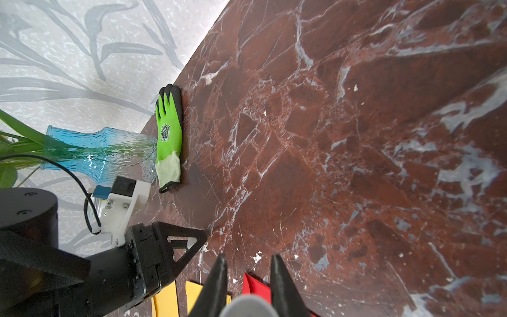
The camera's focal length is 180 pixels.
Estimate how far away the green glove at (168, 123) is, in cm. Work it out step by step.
Physical span ≈ 23.4 cm
Edge pixels: (168, 189), (169, 84)
Span in pixels = √((169 − 168)² + (189 − 84)²) = 105 px
Depth = focal length × physical span / span in pixels = 180 × 23.4 / 105 = 40.1 cm
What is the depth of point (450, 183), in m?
0.117
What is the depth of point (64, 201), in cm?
65.8
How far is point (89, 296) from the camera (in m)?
0.160
